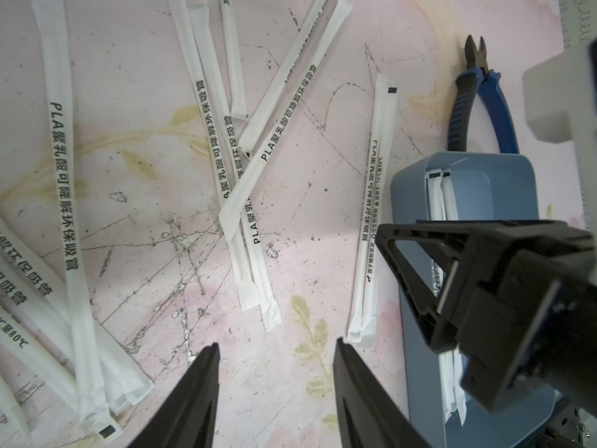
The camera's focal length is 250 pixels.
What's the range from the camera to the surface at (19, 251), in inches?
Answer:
5.0
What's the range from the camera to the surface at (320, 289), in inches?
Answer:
8.6
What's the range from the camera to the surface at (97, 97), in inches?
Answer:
5.8
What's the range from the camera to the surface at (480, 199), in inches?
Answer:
12.9
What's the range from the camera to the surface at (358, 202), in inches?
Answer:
9.5
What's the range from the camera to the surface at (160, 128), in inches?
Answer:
6.4
